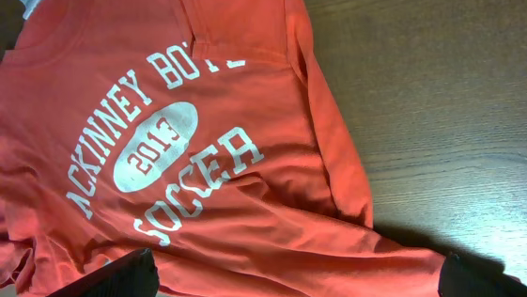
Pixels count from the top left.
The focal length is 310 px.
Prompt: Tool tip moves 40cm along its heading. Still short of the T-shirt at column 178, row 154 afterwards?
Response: No.

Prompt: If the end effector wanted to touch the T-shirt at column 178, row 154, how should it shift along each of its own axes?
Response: The fingertips will meet the T-shirt at column 178, row 154 after a gripper-frame move of 139mm left, 75mm down and 245mm forward.

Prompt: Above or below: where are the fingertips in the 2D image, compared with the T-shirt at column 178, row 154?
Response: The fingertips appear below the T-shirt at column 178, row 154 in the 2D image.

